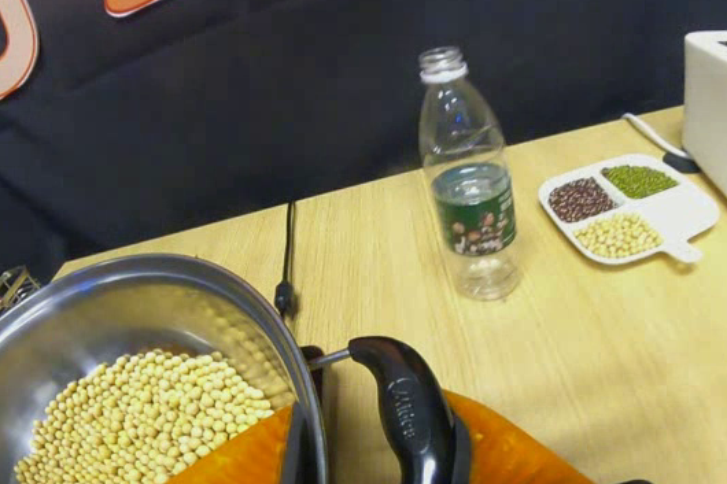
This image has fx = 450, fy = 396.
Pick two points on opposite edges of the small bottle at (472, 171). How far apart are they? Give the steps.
Actual size ≈ 5.7 cm
Opposite edges: (427, 179), (507, 166)
Size in the image = √((507 - 427)² + (179 - 166)²) = 81 px
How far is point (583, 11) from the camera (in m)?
0.497
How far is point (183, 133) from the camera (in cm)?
63.1
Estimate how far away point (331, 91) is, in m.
0.588
